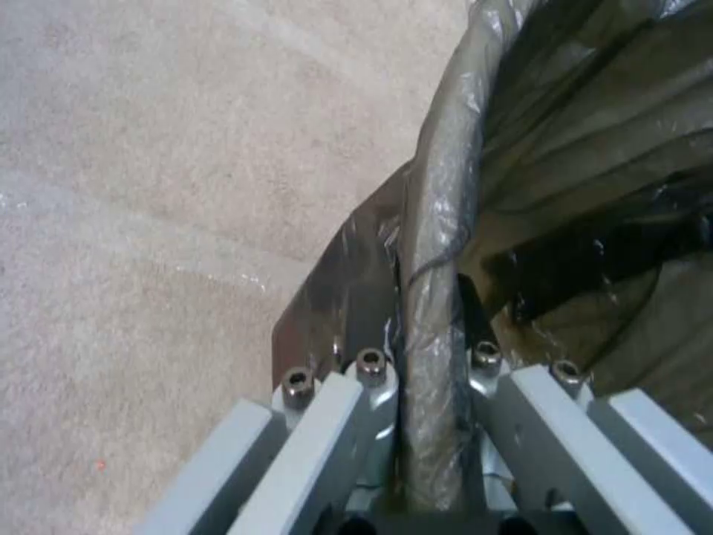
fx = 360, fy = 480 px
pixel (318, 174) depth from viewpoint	54.3 cm
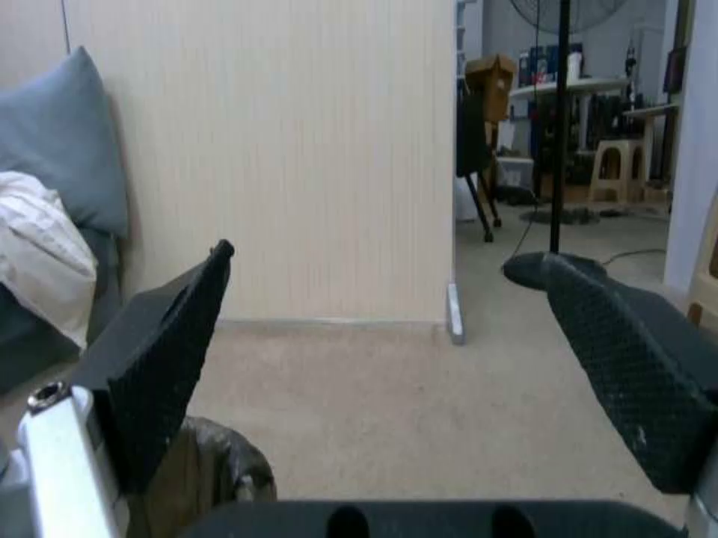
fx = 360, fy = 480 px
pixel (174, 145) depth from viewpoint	120.4 cm
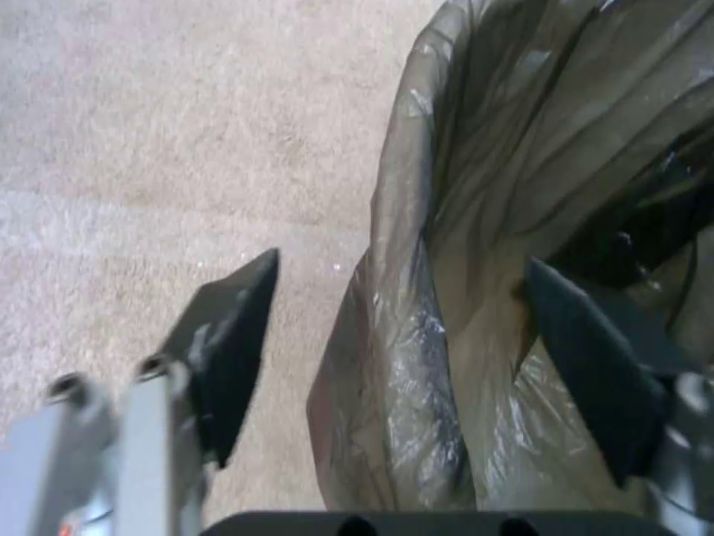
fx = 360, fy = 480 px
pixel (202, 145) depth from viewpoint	36.5 cm
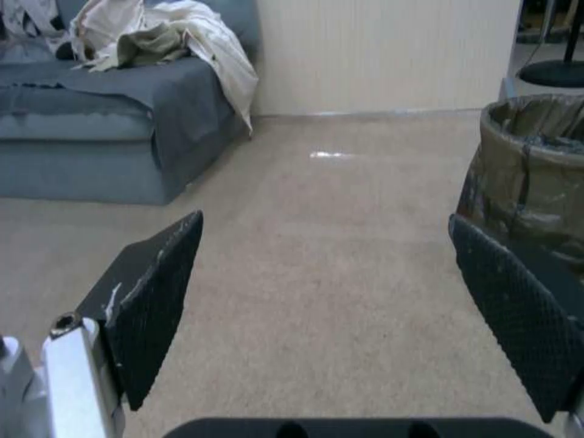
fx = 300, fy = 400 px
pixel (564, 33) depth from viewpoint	245.6 cm
